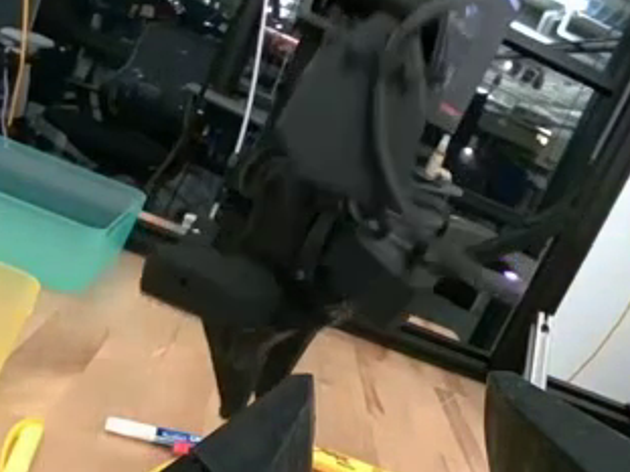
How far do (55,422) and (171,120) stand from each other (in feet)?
8.745

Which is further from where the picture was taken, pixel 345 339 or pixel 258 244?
pixel 345 339

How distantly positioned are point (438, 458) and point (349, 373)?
5.49 inches

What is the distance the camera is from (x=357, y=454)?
502 millimetres

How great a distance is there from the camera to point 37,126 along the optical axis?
8.676 feet

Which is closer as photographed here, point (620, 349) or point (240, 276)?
point (240, 276)

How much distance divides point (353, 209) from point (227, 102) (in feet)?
3.744

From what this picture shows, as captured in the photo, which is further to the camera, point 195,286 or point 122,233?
point 122,233

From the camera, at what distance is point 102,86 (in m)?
2.934

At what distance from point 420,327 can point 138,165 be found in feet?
7.379

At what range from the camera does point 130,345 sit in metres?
0.537

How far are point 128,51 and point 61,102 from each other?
36.2cm

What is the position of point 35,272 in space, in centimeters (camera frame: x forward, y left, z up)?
(56.1, 23.5, -3.2)

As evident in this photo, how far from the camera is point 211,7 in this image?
2919 mm

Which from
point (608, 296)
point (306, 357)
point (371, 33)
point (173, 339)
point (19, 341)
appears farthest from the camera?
point (608, 296)

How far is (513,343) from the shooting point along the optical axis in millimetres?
776

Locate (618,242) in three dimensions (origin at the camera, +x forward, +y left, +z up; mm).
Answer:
(843, -398, -8)

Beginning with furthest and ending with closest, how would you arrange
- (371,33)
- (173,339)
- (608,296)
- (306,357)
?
(608,296), (306,357), (173,339), (371,33)

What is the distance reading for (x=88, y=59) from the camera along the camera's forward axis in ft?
9.580

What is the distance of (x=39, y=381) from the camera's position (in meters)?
0.432

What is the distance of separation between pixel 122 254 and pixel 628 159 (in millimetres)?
569

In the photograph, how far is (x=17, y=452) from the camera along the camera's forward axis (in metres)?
0.350

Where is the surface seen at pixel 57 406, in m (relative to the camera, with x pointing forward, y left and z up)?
(0.416, 0.164, -0.109)
